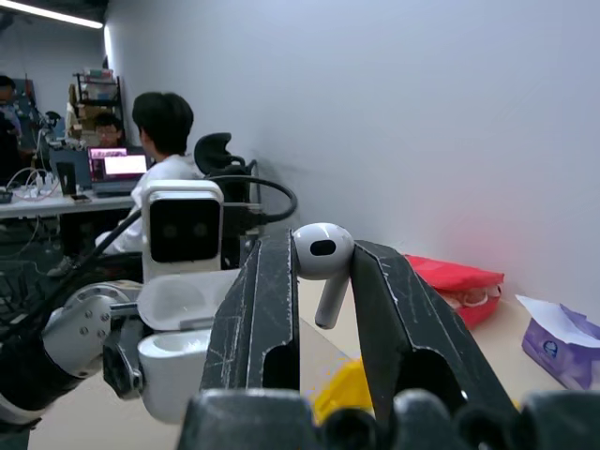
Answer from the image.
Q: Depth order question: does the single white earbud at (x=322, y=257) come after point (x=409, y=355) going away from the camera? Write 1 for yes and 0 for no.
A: 1
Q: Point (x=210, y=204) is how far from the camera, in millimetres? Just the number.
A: 210
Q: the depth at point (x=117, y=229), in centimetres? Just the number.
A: 26.1
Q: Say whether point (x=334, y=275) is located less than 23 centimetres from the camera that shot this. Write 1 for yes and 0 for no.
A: 1
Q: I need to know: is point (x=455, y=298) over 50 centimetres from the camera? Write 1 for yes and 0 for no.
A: 1
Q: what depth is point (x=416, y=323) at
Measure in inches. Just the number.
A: 2.5
